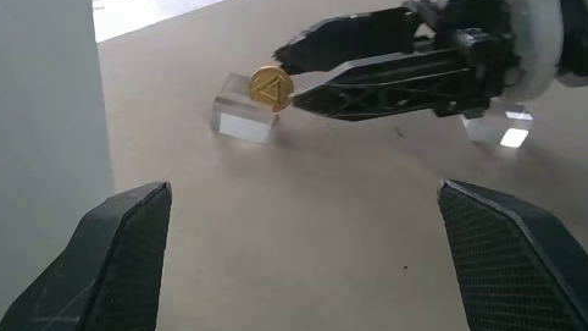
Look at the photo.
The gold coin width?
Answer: Roughly 21 mm
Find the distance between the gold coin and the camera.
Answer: Roughly 242 mm
